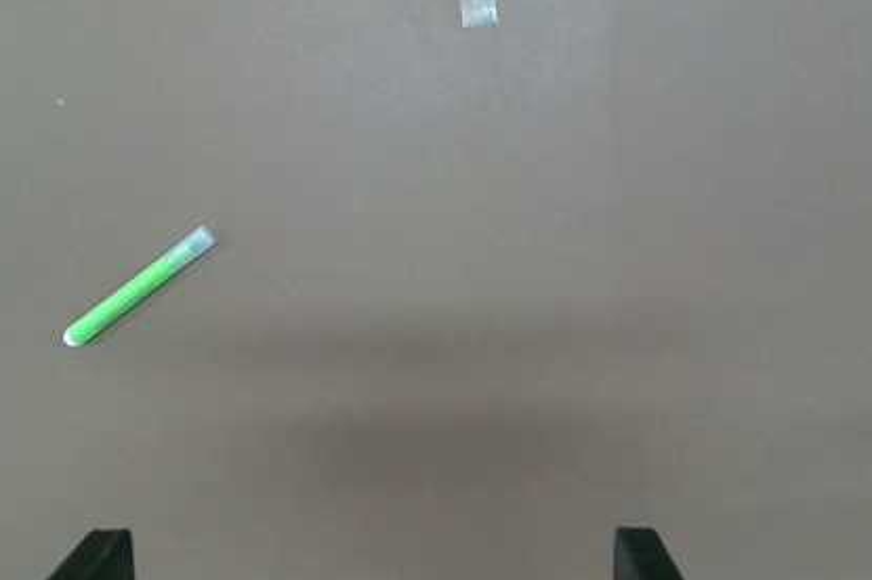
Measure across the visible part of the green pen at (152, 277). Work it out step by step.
Real size ≈ 13.4 cm
Opposite edges: (66, 344), (211, 233)
Apparent size = √((211 − 66)² + (344 − 233)²) = 183 px
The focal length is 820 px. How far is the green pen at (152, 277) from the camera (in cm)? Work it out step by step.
Depth = focal length × real size ÷ apparent size = 820 × 13.4 ÷ 183 = 60.0 cm
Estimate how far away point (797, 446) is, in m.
0.59
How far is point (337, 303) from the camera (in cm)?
58.6
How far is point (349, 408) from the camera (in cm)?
59.5
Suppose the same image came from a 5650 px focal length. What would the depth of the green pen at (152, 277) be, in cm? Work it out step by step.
Depth = focal length × real size ÷ apparent size = 5650 × 13.4 ÷ 183 = 413.7 cm
